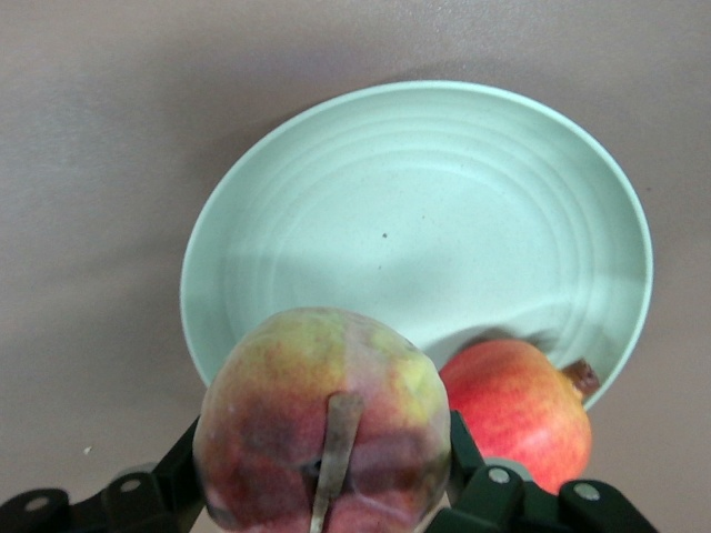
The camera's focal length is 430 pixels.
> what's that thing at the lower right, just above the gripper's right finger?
it's a round red fruit with a little brown crown, and it looks like a pomegranate.
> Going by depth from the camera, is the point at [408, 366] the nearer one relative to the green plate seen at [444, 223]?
Yes
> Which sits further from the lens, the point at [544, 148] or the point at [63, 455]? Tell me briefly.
It would be the point at [63, 455].
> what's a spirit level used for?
it's used to check whether a surface is perfectly horizontal or vertical.
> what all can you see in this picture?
there's a pale green plate, a big red and yellow fruit, a smaller red fruit that looks like a pomegranate, and the black fingers of a gripper on a plain greyish surface.
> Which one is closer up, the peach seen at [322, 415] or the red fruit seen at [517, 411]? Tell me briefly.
The peach.
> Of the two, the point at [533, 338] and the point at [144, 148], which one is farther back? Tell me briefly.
The point at [533, 338] lies farther out.
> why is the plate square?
it isn't square, the plate is round.
